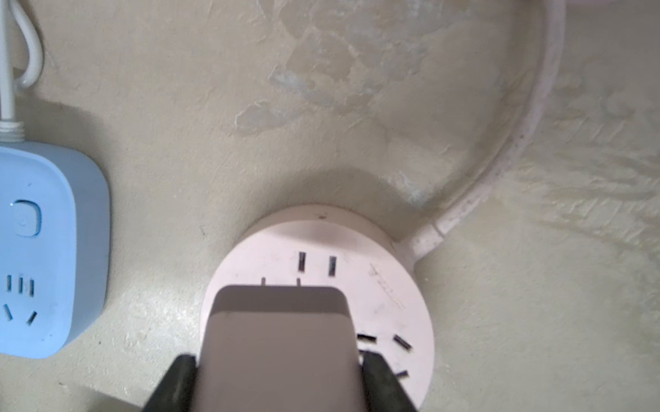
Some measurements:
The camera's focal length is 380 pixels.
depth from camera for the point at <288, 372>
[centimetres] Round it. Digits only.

9

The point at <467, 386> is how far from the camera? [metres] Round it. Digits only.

0.20

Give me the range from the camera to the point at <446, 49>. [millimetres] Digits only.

169

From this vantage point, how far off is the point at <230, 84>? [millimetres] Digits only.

175

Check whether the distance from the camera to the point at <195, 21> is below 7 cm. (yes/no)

No.

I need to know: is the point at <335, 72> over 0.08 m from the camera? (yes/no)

Yes.

